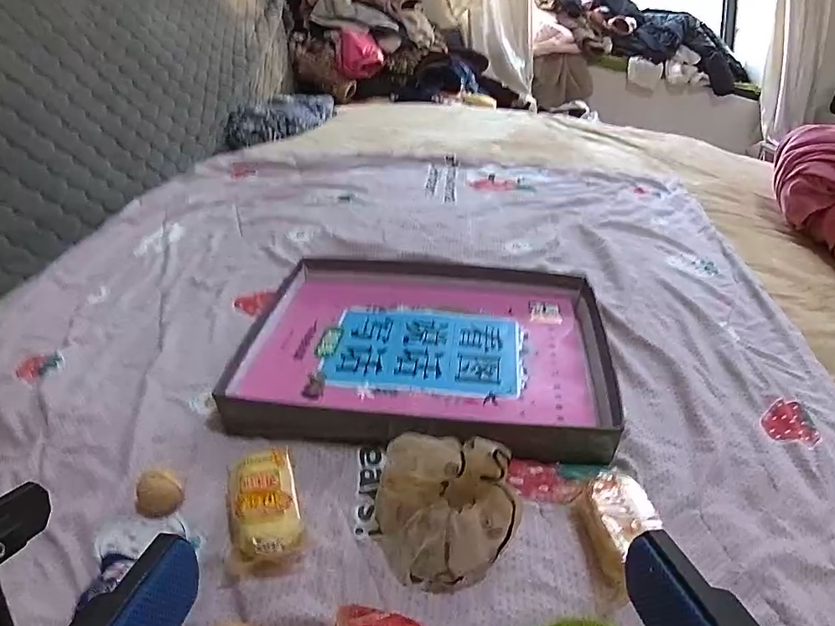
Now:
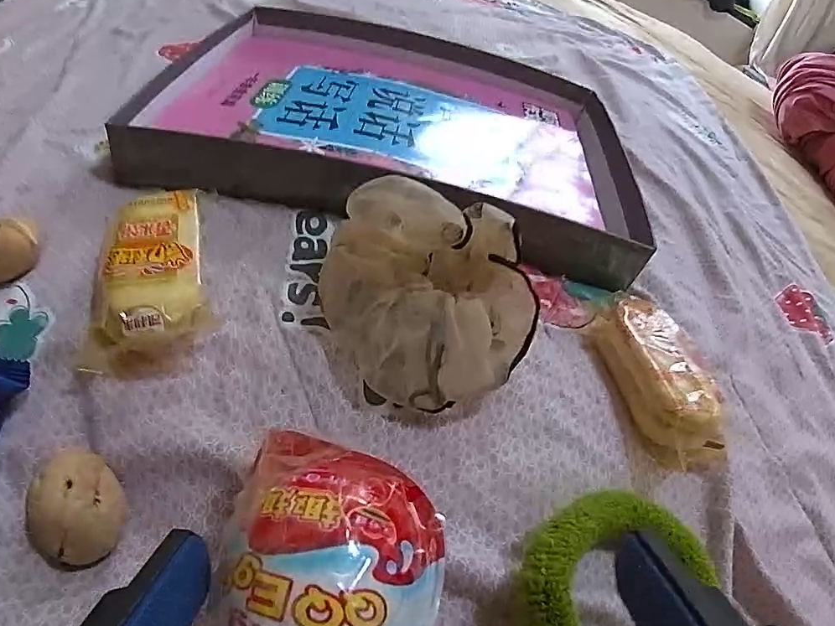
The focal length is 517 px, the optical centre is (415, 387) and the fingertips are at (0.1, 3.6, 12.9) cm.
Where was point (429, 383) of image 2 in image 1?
[445, 567]
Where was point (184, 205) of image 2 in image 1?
[281, 461]
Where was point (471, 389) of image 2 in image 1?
[472, 567]
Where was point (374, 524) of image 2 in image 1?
out of view
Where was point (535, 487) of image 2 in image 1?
[520, 622]
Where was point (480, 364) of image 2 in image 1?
[476, 552]
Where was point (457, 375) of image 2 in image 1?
[460, 560]
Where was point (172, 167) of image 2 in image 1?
[266, 422]
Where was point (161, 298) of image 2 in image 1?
[277, 530]
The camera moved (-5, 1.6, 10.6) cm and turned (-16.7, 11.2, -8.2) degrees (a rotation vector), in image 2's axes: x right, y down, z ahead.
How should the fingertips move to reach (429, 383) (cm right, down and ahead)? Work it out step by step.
Same point in image 1: (445, 567)
Lens distortion: small
Corrected for the turn = (445, 567) rotated by (16.7, -11.2, 8.2) degrees = (330, 406)
Shift in x = 330 − 429 = -99 px
Pixels from centre = 330 − 415 = -85 px
Depth = (focal length × move right − pixels from centre × move ahead) / shift = (517 × (-5) − (-85) × 10.6) / (-99) = (-2585 − (-901)) / (-99) = -1684 / (-99) = 17.0 cm
Right of the camera = (x − centre x) × depth / focal length = (429 − 415) × 17.0 / 517 = 0.5 cm
Down from the camera = (y − centre y) × depth / focal length = (383 − 387) × 17.0 / 517 = -0.1 cm
From the fingertips = (right, down, depth) − fingertips = (0.5, -0.1, 17.0) − (0.1, 3.6, 12.9) = (0.4, -3.7, 4.1) cm
Would closing now pinch that exact spot? no
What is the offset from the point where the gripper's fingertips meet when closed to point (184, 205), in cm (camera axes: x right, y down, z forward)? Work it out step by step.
Same point in image 1: (281, 461)
Lens distortion: too large to triangulate
Depth by eye ≈ 19.0 cm
Right of the camera ≈ -9.6 cm
Down from the camera ≈ -7.6 cm
From the fingertips = (right, down, depth) − fingertips = (-9.6, -7.6, 19.0) − (0.1, 3.6, 12.9) = (-9.7, -11.2, 6.1) cm
Would closing now pinch that exact spot? no
